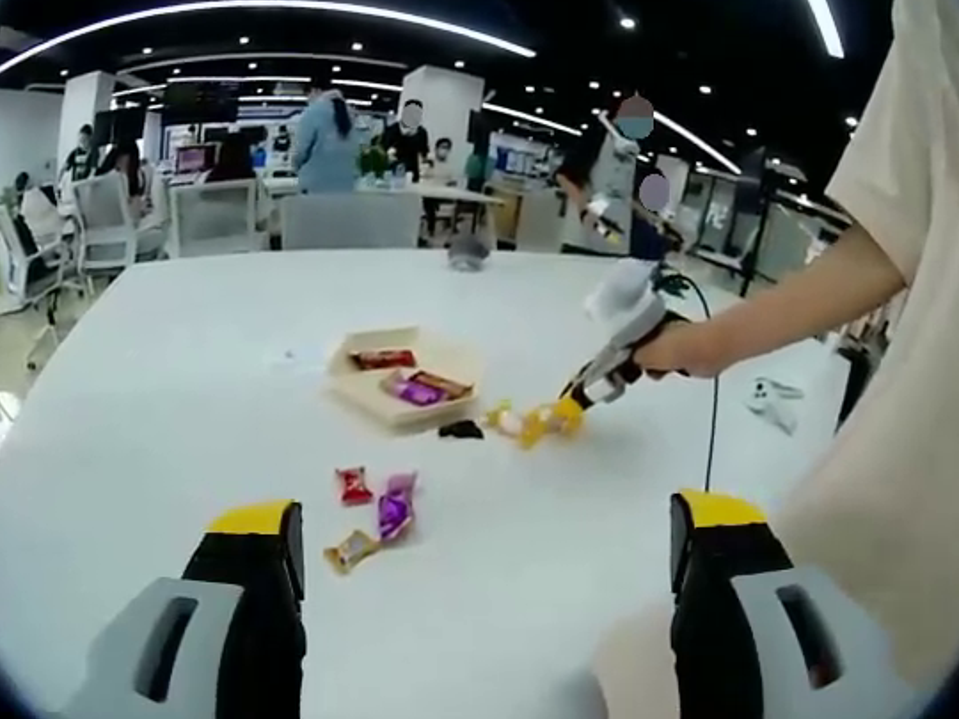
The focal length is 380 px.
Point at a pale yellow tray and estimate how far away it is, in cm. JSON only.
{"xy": [443, 357], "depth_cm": 56.9}
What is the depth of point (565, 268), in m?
1.257
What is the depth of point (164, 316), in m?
0.525
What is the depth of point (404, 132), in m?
3.544
